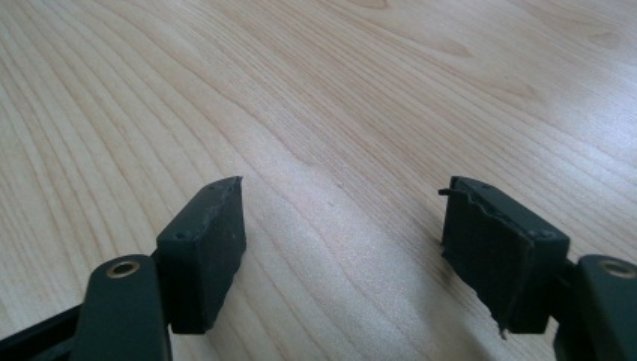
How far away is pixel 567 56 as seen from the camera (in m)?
0.15

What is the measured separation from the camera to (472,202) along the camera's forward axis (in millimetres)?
78

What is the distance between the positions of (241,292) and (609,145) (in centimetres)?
14.6

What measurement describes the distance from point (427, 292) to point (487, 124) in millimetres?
74

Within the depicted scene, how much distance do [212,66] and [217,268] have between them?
0.11 meters

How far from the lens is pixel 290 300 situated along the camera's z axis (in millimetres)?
97

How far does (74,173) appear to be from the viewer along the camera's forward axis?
0.12 m

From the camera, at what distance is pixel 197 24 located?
16.3 centimetres

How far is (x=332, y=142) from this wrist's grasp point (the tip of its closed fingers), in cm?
2.5

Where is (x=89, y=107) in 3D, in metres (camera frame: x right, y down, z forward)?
(-0.095, -0.030, 0.136)

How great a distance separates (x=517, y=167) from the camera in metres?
0.12

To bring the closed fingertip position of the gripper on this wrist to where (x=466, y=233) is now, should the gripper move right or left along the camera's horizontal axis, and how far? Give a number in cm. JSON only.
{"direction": "right", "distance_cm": 2.8}

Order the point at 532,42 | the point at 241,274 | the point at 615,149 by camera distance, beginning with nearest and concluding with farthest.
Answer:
1. the point at 241,274
2. the point at 615,149
3. the point at 532,42

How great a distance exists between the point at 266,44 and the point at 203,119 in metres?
0.05

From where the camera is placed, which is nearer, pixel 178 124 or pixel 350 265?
pixel 350 265

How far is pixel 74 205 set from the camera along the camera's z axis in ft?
0.37

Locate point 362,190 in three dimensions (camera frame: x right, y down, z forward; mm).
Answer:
(16, 4, 115)

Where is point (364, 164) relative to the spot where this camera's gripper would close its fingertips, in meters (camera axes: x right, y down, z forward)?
(0.008, -0.012, 0.008)

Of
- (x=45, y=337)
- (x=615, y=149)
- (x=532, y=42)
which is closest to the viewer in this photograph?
(x=45, y=337)

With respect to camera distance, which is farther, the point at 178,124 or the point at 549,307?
the point at 178,124

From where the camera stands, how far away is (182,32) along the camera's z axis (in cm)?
16.0

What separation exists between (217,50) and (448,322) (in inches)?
5.72

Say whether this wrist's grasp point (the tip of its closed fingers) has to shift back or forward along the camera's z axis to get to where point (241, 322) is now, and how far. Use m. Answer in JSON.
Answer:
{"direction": "back", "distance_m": 0.019}

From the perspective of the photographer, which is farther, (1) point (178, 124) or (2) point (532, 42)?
(2) point (532, 42)

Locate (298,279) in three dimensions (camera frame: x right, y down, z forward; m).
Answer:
(-0.006, 0.030, 0.100)

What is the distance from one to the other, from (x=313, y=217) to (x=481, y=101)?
0.09m

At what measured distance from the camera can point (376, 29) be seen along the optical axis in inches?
6.32
